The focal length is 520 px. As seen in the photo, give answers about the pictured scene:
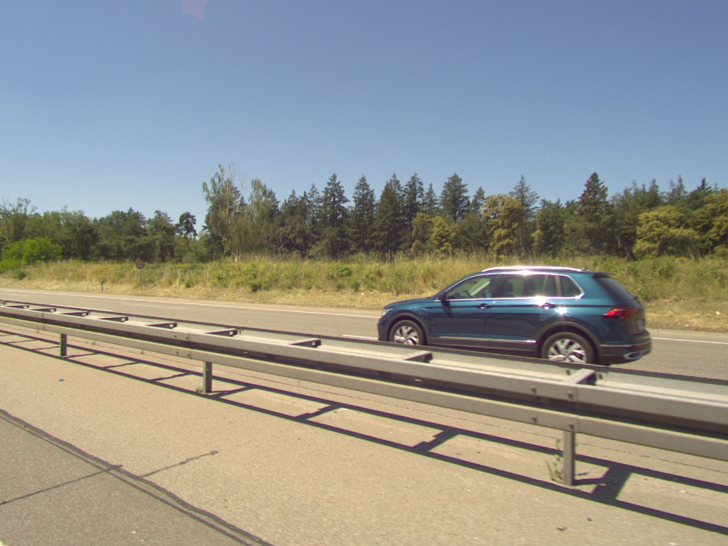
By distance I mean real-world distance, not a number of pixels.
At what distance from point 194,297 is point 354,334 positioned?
25.7 m

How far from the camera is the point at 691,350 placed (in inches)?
278

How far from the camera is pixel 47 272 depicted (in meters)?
57.6

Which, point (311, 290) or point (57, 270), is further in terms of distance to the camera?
point (57, 270)

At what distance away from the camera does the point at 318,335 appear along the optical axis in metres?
13.2

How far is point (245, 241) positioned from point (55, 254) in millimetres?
25889

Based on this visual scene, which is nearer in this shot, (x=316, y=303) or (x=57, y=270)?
(x=316, y=303)

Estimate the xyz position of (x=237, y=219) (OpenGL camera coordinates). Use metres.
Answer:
(-18.18, 7.51, -72.70)

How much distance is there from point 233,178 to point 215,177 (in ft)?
11.0

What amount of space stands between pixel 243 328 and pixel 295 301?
16.4 metres

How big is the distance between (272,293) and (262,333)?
20692mm

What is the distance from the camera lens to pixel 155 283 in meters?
41.9

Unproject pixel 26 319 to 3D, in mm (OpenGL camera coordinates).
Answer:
(-5854, -783, -8452)

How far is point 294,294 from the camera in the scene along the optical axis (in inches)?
1267

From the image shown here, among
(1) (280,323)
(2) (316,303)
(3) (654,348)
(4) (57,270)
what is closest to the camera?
(3) (654,348)

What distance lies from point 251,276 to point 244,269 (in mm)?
1623

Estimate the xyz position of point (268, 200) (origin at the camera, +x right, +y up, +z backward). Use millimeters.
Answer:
(-13429, 9843, -70939)

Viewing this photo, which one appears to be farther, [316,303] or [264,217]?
[264,217]

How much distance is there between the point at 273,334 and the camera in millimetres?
12878

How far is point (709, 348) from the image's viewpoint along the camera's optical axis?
275 inches

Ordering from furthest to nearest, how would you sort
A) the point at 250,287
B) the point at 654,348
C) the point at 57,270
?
1. the point at 57,270
2. the point at 250,287
3. the point at 654,348

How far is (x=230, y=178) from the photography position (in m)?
68.4

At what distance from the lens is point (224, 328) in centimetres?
1451
